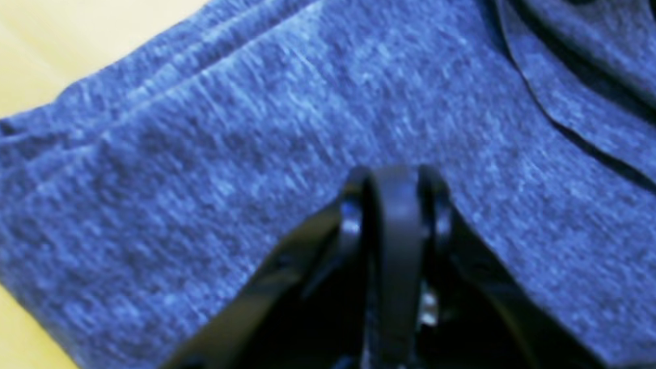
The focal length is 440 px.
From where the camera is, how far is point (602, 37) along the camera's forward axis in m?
0.145

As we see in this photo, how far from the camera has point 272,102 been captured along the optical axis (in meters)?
0.122

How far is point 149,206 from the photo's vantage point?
0.115m

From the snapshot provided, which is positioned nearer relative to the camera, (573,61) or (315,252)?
(315,252)

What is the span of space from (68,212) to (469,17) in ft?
0.429

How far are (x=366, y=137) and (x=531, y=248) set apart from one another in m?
0.061

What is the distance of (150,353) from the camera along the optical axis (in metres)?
0.112

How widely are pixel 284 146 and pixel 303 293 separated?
0.176ft

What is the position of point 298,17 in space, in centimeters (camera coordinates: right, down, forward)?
(-0.7, -4.7, 13.3)

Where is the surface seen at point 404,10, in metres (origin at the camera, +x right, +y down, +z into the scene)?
(0.025, -0.055, 0.145)

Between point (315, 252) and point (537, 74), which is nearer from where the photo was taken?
point (315, 252)

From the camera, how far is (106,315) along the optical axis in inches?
4.44

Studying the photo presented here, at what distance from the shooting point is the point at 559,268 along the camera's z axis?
0.124 metres

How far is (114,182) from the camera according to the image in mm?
113

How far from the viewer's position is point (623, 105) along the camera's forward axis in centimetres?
14.2

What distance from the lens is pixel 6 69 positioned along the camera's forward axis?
0.148m

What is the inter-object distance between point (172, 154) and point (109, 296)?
0.037 m

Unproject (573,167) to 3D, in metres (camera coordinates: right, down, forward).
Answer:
(0.081, -0.006, 0.137)

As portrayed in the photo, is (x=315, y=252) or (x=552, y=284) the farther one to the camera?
(x=552, y=284)

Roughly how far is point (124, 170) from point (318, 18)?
67mm

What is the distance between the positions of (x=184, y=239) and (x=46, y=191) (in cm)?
3.1
